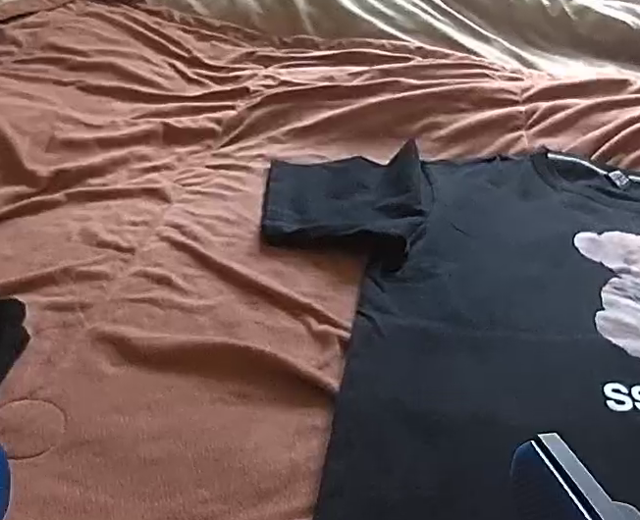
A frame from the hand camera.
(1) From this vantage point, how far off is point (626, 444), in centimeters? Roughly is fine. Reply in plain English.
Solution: Point (626, 444) is at a depth of 35 cm.
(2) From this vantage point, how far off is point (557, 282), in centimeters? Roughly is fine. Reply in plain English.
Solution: Point (557, 282) is at a depth of 51 cm.
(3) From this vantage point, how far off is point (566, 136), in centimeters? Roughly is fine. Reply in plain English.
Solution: Point (566, 136) is at a depth of 76 cm.
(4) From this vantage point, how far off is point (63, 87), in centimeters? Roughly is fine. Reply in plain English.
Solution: Point (63, 87) is at a depth of 73 cm.
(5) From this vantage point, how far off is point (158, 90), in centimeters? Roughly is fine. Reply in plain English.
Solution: Point (158, 90) is at a depth of 79 cm.
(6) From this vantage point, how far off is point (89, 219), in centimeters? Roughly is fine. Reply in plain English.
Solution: Point (89, 219) is at a depth of 57 cm.
